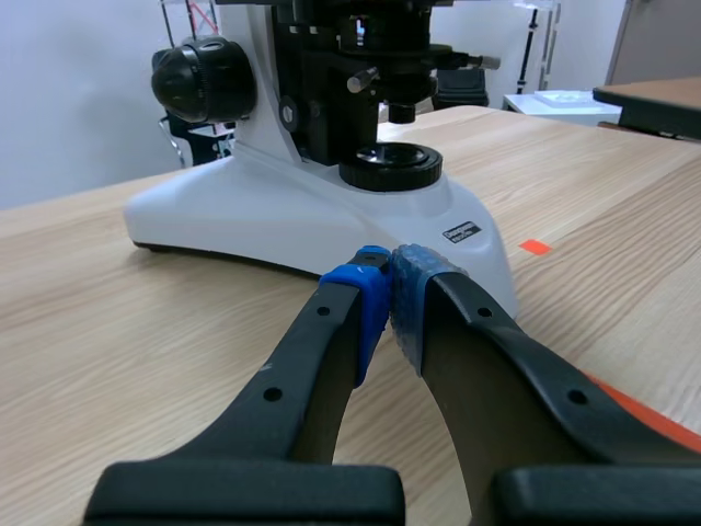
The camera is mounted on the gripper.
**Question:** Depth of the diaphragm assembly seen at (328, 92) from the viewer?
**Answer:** 26.5 cm

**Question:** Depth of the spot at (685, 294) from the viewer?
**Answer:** 28.2 cm

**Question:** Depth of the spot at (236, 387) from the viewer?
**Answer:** 22.1 cm

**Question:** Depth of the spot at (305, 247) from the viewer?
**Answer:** 27.8 cm

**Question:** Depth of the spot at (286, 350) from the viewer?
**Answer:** 7.9 cm

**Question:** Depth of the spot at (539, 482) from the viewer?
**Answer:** 4.3 cm

